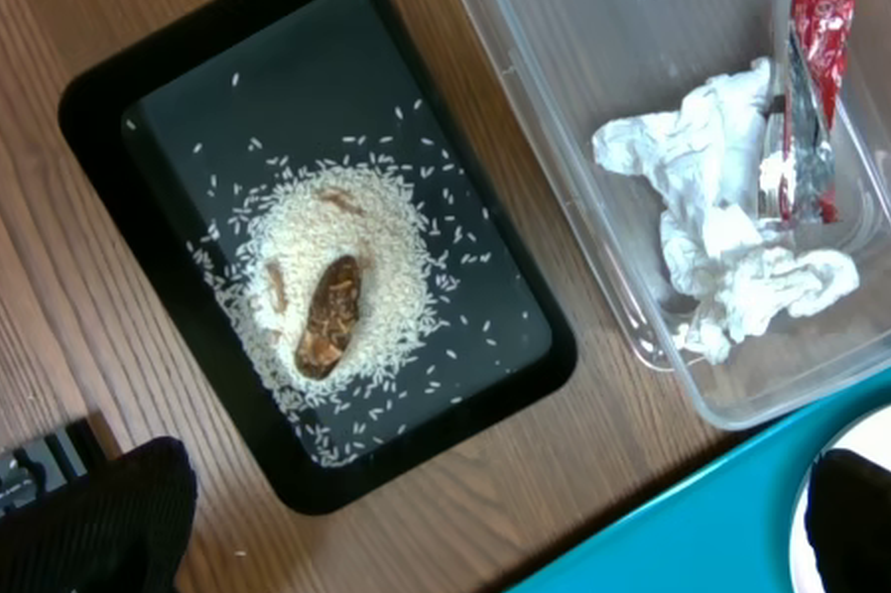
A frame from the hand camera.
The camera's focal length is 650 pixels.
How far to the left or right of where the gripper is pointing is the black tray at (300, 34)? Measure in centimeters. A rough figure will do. left: 12
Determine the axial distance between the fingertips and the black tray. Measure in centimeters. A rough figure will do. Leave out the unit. 31
